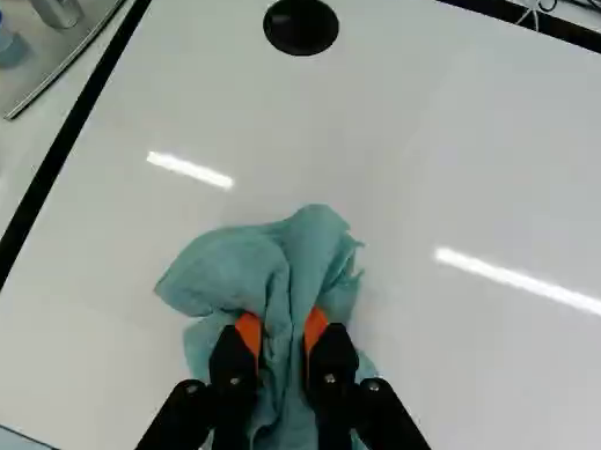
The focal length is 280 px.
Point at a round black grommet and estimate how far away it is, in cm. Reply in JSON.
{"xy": [301, 26], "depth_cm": 31.3}
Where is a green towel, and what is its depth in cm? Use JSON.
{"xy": [273, 270], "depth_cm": 16.3}
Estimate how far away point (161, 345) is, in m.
0.244
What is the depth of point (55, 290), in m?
0.249
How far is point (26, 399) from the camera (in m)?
0.231
